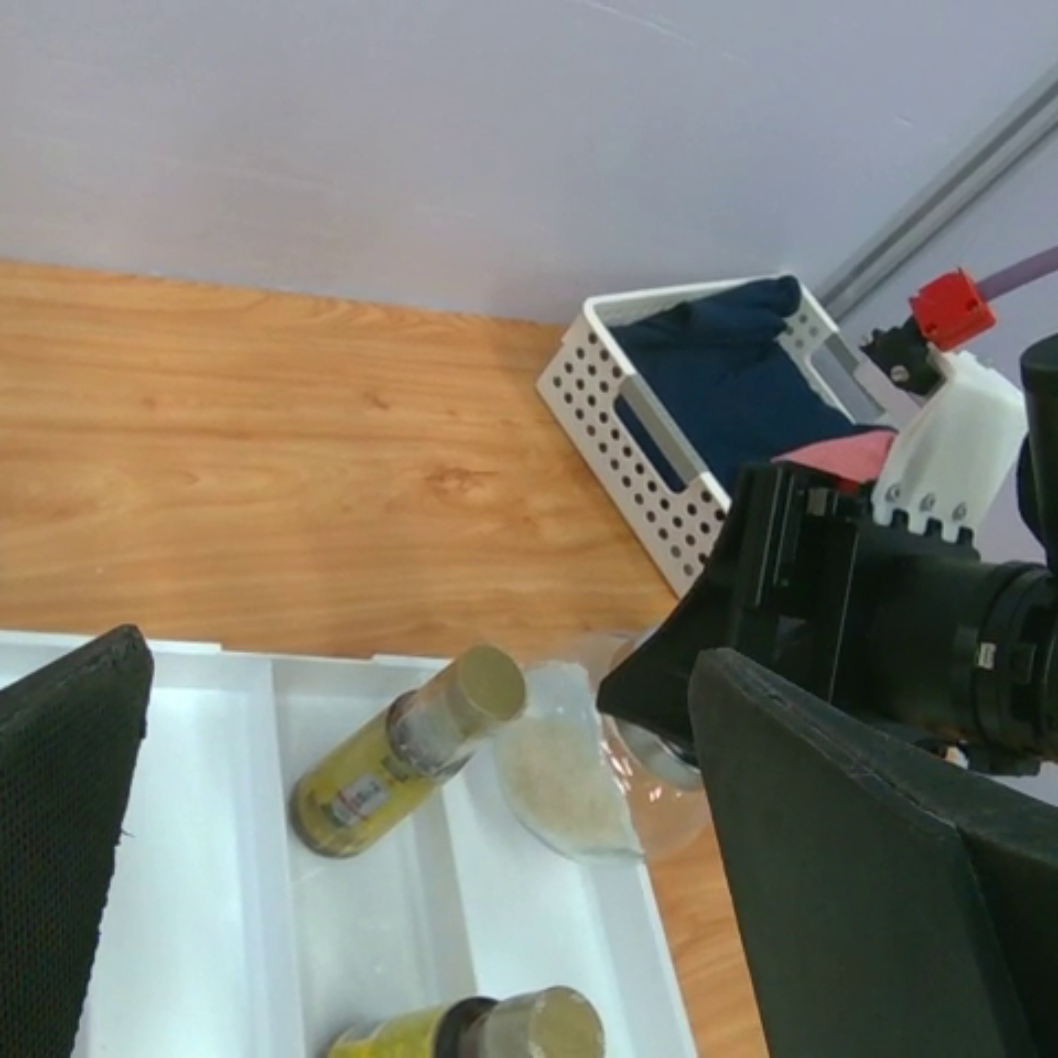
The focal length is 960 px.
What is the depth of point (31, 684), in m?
0.117
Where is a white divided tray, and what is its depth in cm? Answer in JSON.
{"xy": [272, 946], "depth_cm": 39.5}
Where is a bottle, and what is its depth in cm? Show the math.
Location: (355, 794)
Endpoints: (377, 715), (437, 785)
Size in the image = √((437 − 377)² + (785 − 715)²) = 92 px
Physical size ≈ 3.5 cm
Distance = focal length × physical size / size in the image = 960 × 3.5 / 92 = 36.5 cm
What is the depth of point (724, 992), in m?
0.500
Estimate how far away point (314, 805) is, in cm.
41.3
